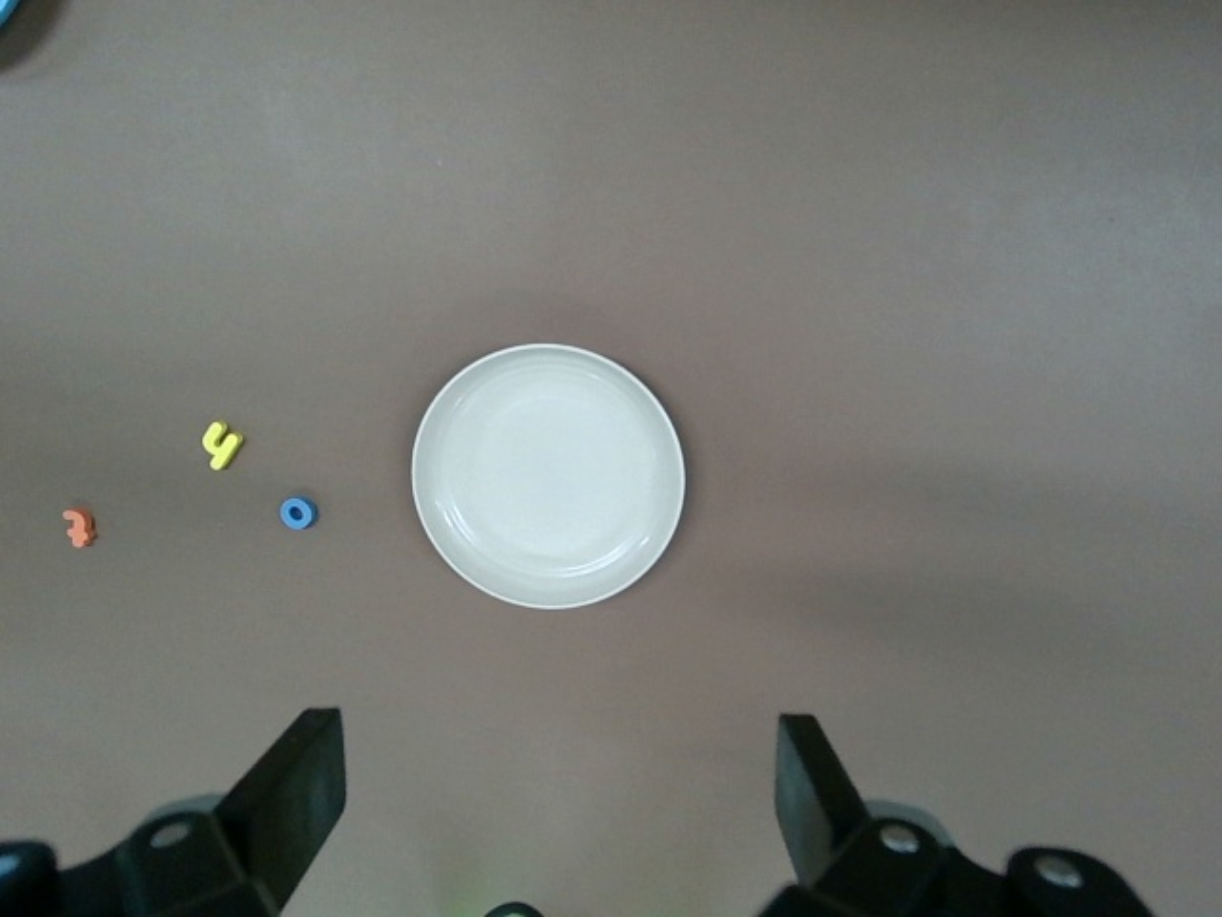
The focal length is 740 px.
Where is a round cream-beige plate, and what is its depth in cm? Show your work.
Pixel: (548, 478)
Edges: (411, 476), (684, 476)
Span in the image = 684 - 411 = 273 px
True span ≈ 19.9 cm
Depth = focal length * true span / span in the image = 740 * 19.9 / 273 = 53.9 cm
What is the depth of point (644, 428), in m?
0.534
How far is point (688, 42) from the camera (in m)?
0.485
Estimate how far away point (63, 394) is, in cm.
57.0
